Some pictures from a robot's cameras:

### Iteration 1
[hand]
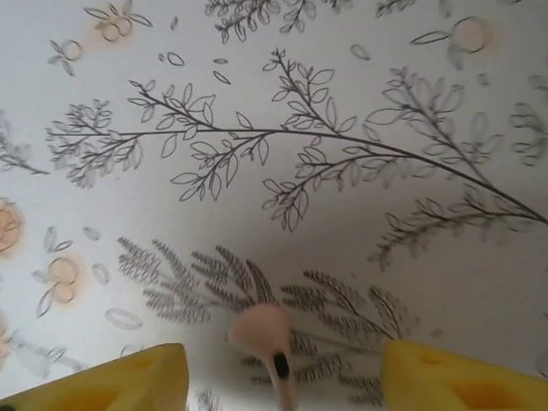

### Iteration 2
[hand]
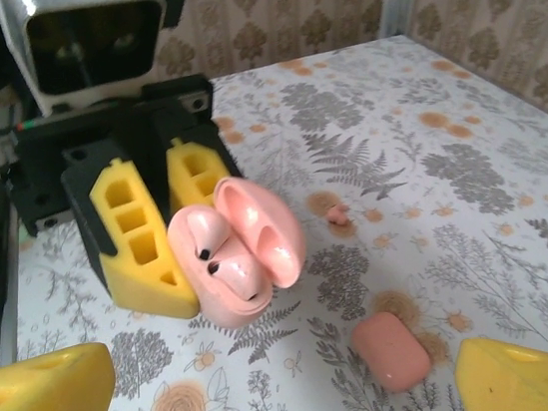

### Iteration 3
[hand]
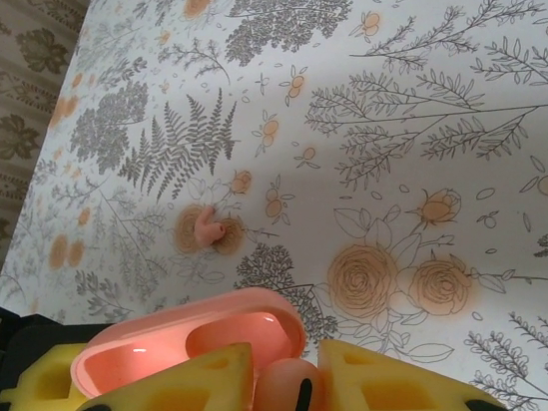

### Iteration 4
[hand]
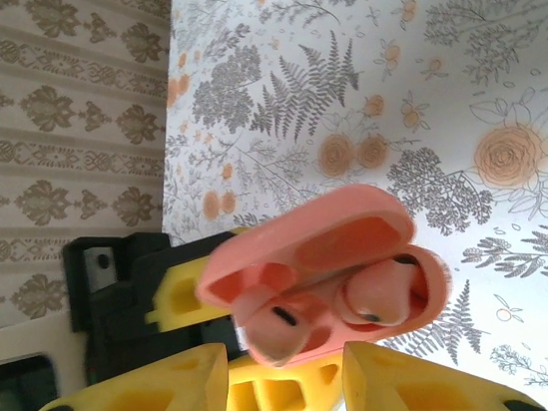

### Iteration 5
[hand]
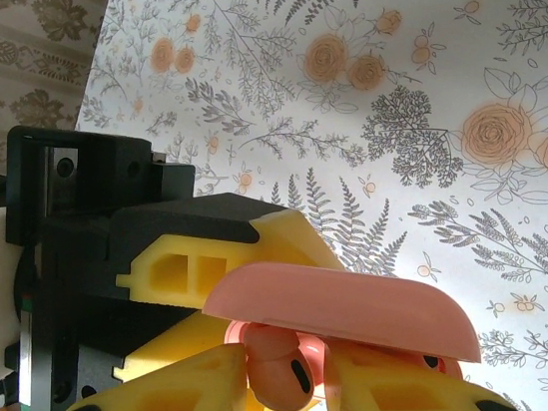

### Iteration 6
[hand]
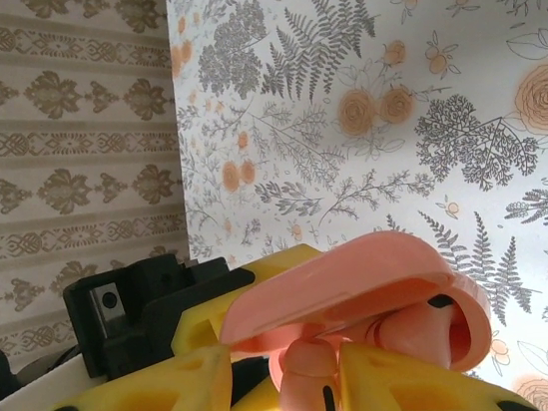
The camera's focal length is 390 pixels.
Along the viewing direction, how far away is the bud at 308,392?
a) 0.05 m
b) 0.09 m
b
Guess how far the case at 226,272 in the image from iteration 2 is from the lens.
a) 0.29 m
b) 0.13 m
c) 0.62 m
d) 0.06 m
b
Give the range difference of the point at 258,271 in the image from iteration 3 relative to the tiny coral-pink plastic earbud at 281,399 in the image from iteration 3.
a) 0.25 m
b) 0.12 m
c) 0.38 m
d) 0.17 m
d
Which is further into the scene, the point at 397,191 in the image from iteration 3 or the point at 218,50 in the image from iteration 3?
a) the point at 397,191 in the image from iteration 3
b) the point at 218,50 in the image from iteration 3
b
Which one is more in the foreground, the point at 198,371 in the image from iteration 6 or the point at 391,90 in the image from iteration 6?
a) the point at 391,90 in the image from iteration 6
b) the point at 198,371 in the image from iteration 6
b
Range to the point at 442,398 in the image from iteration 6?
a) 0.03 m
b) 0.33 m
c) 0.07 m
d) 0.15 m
c
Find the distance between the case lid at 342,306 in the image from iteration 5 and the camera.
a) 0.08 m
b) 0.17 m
a
